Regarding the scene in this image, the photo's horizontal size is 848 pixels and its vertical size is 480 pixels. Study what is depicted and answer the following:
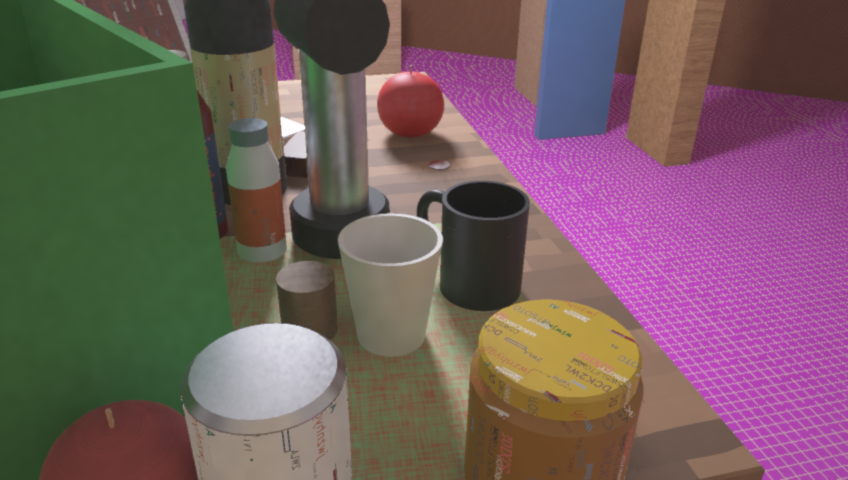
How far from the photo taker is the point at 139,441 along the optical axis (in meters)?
0.336

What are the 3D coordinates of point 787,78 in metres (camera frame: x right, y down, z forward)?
(1.588, -0.705, 3.100)

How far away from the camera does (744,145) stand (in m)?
2.616

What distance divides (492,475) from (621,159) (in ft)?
7.414

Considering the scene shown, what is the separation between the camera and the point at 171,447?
34.2cm

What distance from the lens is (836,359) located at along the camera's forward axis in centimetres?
156.0

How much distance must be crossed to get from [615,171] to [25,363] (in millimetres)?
2231

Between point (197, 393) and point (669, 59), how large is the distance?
2310 millimetres

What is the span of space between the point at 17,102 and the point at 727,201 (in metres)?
2.217

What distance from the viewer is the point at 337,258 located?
611 millimetres

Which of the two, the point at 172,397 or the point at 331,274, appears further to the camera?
the point at 331,274

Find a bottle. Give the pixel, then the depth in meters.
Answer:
(255,192), 0.573 meters

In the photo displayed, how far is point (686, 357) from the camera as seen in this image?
155.8cm

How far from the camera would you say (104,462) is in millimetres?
326

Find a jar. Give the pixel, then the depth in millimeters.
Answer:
(552, 395), 327 millimeters

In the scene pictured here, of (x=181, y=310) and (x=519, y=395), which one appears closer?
(x=519, y=395)

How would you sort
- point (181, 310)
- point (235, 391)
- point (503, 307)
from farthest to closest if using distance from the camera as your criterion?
1. point (503, 307)
2. point (181, 310)
3. point (235, 391)

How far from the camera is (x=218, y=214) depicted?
62.8 cm

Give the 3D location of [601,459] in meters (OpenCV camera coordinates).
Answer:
(0.086, 0.106, 0.344)
